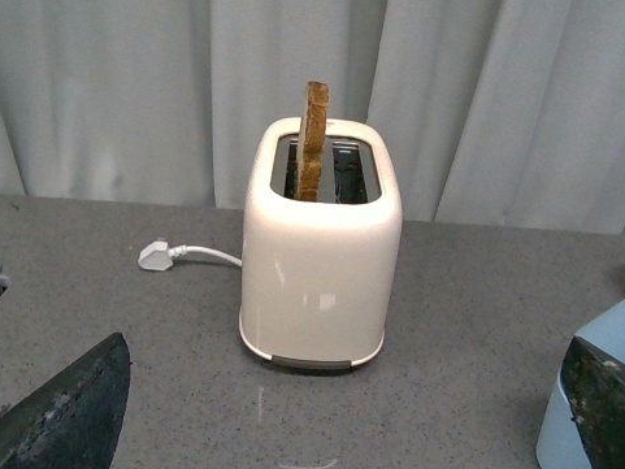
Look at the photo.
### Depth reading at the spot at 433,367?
About 0.487 metres

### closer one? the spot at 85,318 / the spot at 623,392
The spot at 623,392

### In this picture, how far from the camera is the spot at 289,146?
About 0.500 metres

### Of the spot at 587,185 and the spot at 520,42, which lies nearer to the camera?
The spot at 520,42

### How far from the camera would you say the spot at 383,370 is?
About 0.479 metres

